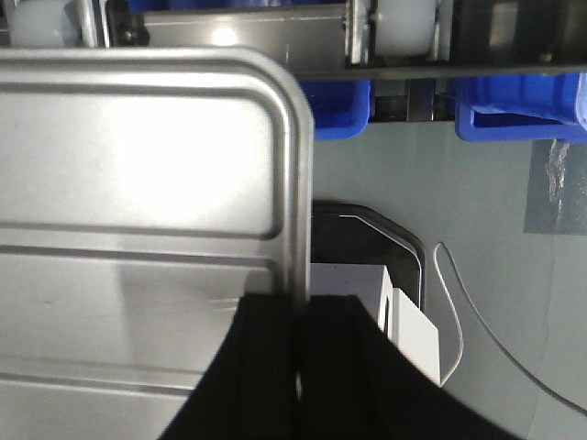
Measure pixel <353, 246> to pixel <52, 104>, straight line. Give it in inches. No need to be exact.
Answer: 29 in
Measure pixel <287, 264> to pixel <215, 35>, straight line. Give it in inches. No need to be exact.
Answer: 5 in
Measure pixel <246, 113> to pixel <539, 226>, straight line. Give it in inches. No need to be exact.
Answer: 39 in
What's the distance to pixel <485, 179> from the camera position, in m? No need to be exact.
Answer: 0.95 m
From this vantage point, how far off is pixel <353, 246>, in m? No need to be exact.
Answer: 0.82 m
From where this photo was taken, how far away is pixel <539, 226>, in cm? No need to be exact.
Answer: 95 cm
